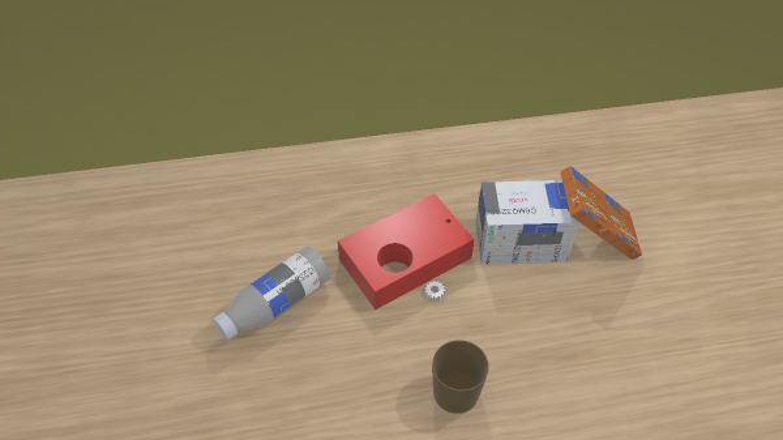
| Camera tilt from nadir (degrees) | 38 |
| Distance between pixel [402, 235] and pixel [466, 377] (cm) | 19 |
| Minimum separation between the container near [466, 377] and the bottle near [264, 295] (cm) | 17 |
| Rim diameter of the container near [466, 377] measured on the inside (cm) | 6 |
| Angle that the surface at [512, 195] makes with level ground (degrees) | 0 |
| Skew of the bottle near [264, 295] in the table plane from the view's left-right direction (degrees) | 41 |
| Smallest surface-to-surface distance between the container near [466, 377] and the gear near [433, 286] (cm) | 9 |
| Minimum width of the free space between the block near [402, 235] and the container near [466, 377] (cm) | 11 |
